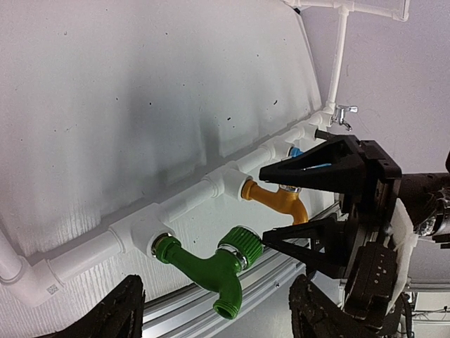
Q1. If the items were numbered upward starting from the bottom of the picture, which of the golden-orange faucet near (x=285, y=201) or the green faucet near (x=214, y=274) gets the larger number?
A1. the golden-orange faucet

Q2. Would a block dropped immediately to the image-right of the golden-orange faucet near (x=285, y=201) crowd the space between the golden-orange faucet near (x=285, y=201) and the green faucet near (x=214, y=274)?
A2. no

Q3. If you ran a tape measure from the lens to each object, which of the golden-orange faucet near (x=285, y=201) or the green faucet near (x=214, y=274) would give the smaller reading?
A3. the green faucet

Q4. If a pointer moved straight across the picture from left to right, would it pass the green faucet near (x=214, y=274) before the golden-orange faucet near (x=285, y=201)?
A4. yes

